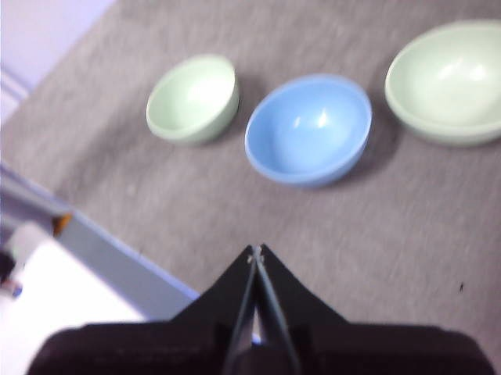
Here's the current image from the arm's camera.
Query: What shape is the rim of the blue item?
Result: Round, like a circle.
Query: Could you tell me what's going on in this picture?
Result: Three bowls, one blue and two pale green, sit spread out on a grey-brown surface. The dark jaws of a gripper reach in from the bottom of the view, and a bright white area with a greyish-blue edge is at the lower left.
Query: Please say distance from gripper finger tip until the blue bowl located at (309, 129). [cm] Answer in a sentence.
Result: The fingertips are 32.2 centimeters from the blue bowl located at (309, 129).
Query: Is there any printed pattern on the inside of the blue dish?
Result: No, it looks plain.
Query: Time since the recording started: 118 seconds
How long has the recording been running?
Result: 118 seconds.
